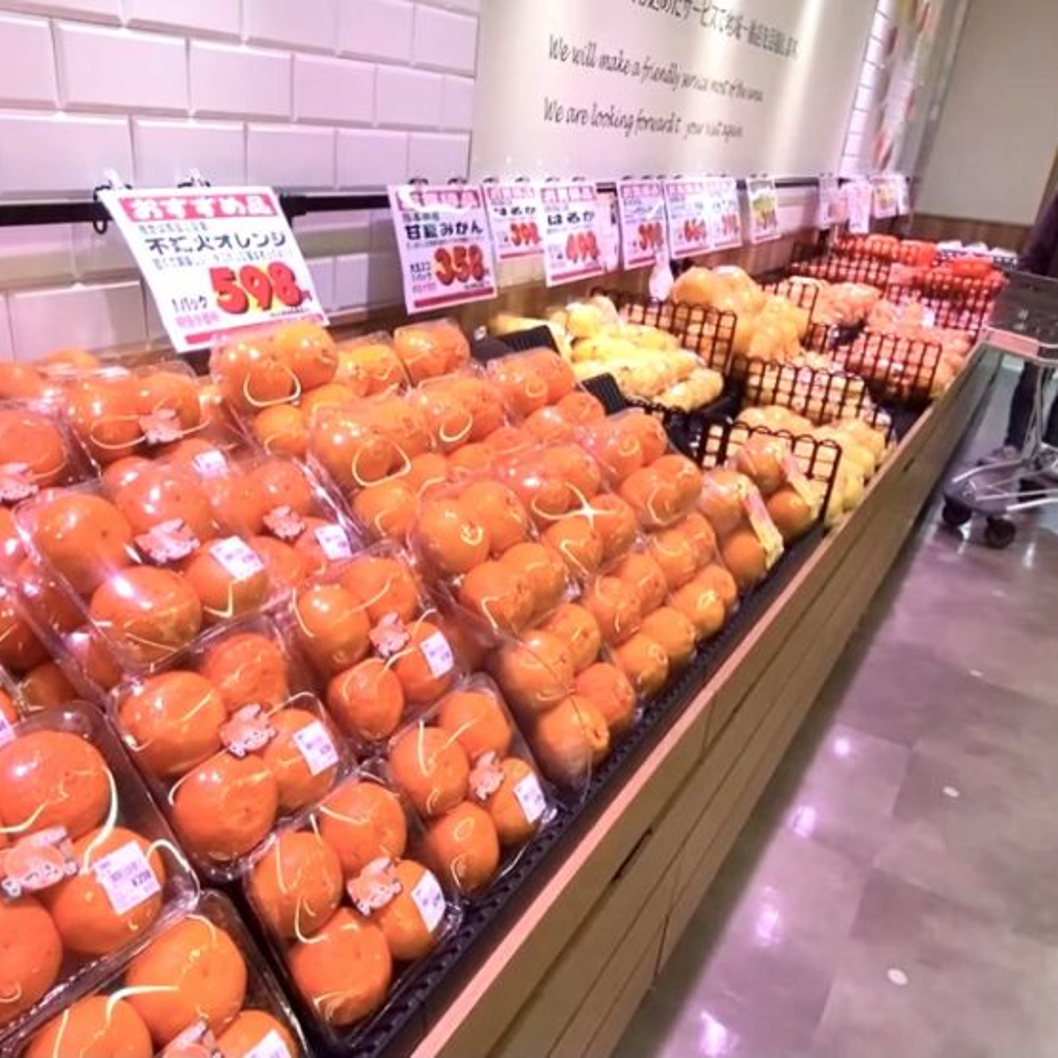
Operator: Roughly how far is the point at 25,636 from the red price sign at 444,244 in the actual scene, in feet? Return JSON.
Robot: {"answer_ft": 4.0}
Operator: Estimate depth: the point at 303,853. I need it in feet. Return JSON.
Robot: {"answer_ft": 3.5}
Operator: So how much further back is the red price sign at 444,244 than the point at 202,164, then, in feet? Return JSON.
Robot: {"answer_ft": 1.3}
